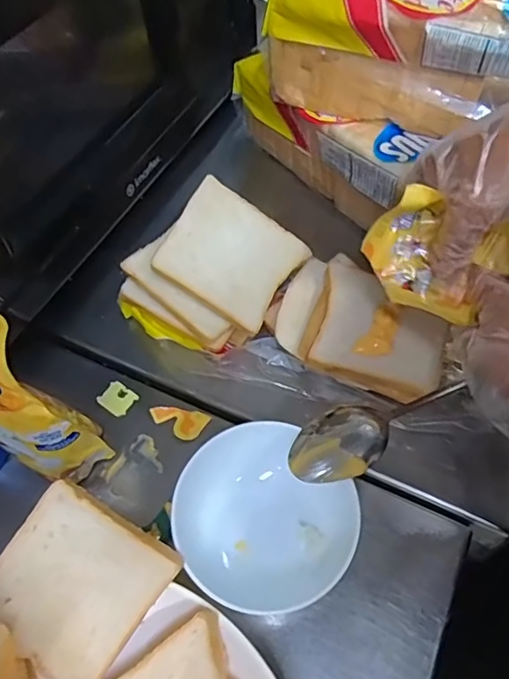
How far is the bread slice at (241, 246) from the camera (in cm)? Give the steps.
Edges: (178, 217), (279, 286)
Physical size ≈ 9.0 cm
Apparent size = sqrt((279 - 178)^2 + (286 - 217)^2) = 122 px
Focal length ≈ 530 px
Depth = focal length * physical size / apparent size = 530 * 9.0 / 122 = 39.1 cm
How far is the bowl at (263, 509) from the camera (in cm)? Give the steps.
Edges: (265, 421), (265, 615)
Physical size ≈ 11.8 cm
Apparent size = 615 - 421 = 194 px
Depth = focal length * physical size / apparent size = 530 * 11.8 / 194 = 32.2 cm
